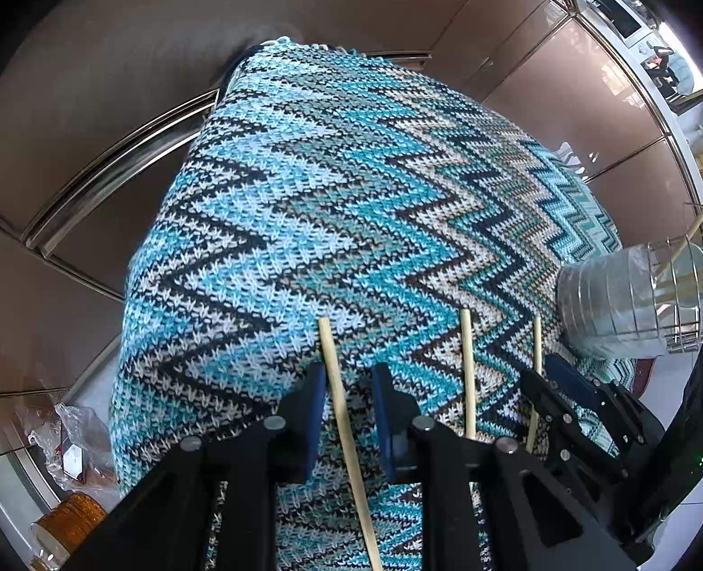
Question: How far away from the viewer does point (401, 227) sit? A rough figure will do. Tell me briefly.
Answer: 15 cm, roughly.

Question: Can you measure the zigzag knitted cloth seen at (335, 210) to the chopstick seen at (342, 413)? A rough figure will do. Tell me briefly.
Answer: Looks like 10 cm.

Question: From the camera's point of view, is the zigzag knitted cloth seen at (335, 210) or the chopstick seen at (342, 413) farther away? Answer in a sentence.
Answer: I'd go with the zigzag knitted cloth.

